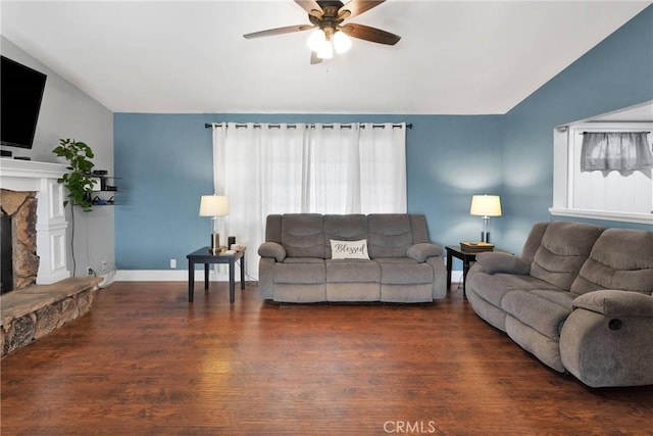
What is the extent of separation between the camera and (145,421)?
1.86 metres

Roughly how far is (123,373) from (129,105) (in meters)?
3.58

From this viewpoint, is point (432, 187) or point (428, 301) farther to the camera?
point (432, 187)

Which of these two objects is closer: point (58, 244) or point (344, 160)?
point (58, 244)

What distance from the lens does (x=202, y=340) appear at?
2.89m

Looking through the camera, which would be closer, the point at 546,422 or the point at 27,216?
the point at 546,422

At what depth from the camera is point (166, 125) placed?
4.84m

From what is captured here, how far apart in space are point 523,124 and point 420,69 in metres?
1.62

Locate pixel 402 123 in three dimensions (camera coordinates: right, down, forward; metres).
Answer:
(1.03, -1.29, 4.78)

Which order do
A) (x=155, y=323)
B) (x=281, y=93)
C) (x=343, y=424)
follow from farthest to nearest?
(x=281, y=93) → (x=155, y=323) → (x=343, y=424)

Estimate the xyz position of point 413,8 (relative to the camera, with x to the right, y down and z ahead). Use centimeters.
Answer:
(70, -167, 281)

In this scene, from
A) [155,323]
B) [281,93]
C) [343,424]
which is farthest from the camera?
[281,93]

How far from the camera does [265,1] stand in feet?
8.93

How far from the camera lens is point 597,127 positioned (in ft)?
10.6

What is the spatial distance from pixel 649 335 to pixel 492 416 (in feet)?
3.63

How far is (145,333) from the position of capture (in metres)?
3.04

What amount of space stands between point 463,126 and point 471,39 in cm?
182

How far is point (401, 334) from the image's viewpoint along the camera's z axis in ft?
9.94

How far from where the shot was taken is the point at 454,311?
11.9 ft

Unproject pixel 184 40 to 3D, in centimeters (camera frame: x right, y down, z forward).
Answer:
(-130, -163, 322)

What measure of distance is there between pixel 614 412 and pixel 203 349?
266cm

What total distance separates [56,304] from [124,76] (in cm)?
245

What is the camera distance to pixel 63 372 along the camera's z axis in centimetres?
236
